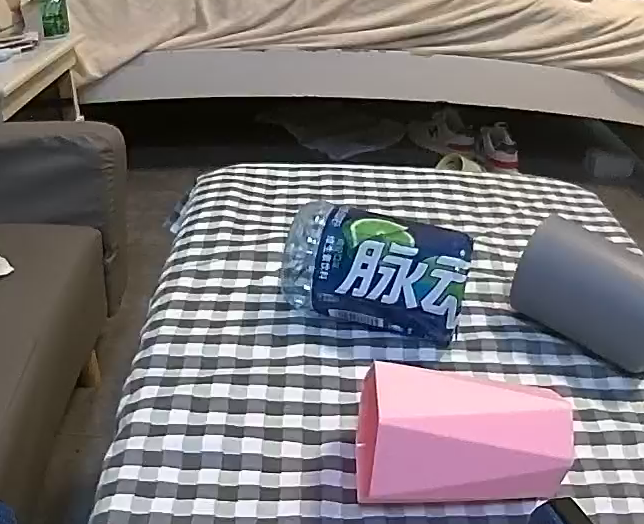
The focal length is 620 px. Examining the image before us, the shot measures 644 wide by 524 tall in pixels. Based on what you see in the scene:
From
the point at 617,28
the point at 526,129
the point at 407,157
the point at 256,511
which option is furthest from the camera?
the point at 526,129

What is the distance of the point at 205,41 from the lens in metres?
1.550

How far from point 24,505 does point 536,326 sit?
546 millimetres

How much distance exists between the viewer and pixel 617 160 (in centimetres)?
191.9

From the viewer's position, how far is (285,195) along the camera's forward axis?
545 millimetres

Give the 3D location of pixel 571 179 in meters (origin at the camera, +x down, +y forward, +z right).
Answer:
(-0.276, 1.853, 0.800)

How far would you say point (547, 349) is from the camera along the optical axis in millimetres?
379

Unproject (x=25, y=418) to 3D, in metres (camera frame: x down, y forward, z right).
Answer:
(0.165, 0.596, -0.320)

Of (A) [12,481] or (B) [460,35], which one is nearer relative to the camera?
(A) [12,481]

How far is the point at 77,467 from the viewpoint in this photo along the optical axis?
0.770m

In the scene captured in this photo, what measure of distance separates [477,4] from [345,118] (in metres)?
0.649

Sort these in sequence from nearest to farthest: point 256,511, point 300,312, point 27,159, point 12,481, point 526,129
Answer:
point 256,511 < point 300,312 < point 12,481 < point 27,159 < point 526,129

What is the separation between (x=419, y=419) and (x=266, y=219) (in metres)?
0.287

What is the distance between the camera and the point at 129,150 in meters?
1.882

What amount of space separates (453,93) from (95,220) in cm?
107.7

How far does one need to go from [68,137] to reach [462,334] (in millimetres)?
729

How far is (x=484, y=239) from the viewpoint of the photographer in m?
0.495

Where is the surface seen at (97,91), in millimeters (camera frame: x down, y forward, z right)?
(-486, 1588, -612)

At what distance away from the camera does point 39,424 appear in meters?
0.641

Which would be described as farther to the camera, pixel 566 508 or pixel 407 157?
pixel 407 157

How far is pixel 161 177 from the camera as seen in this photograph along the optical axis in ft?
5.663

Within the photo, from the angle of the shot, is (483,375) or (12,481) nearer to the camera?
(483,375)

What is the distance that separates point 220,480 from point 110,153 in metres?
0.728
